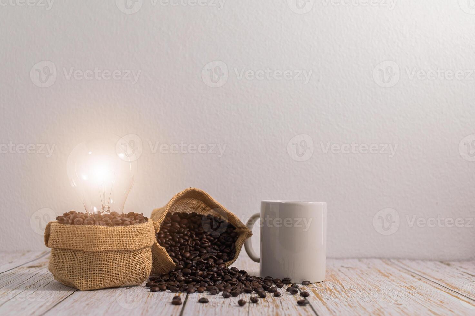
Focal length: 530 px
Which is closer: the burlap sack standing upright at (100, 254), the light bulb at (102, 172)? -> The nearer one is the burlap sack standing upright.
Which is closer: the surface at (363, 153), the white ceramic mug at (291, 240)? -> The nearer one is the white ceramic mug at (291, 240).
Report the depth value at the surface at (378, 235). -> 75.8 centimetres.
